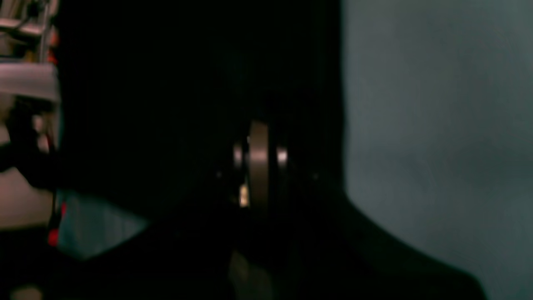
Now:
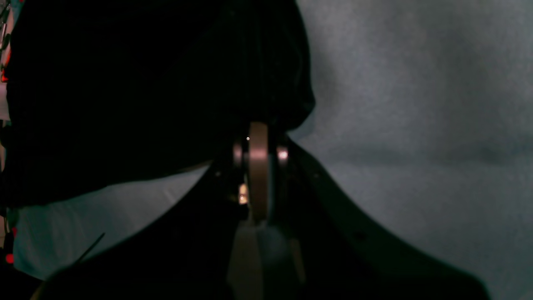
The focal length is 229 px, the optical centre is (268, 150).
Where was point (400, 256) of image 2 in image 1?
on the gripper
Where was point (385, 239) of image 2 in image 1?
on the gripper
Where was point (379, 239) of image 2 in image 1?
on the gripper
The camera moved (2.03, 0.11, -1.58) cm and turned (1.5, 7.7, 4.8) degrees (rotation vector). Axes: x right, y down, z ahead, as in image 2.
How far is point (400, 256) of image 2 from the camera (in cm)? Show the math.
In image 1: it moves with the camera, so can't triangulate
Depth ≈ 5.0 cm
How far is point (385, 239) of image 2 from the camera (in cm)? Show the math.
In image 1: it moves with the camera, so can't triangulate
Depth ≈ 5.5 cm
